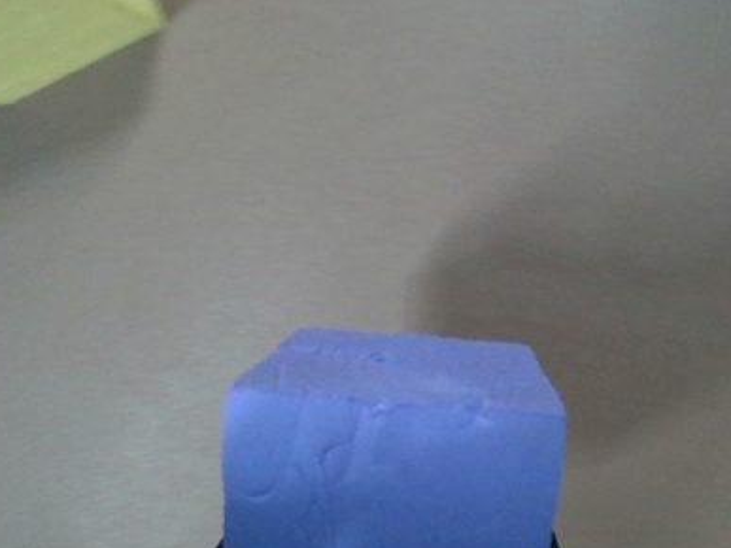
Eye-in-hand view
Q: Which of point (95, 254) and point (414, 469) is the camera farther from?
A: Farther: point (95, 254)
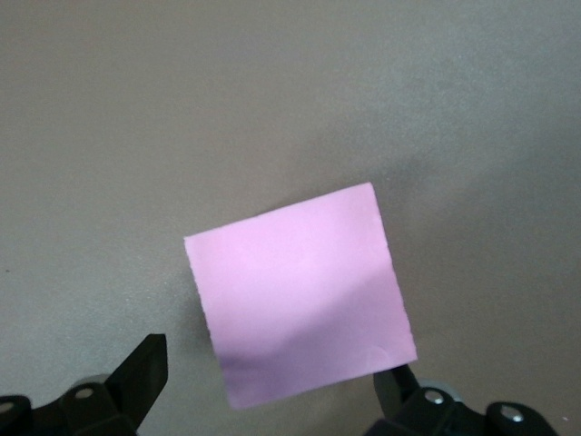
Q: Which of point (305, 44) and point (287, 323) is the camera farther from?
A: Farther: point (305, 44)
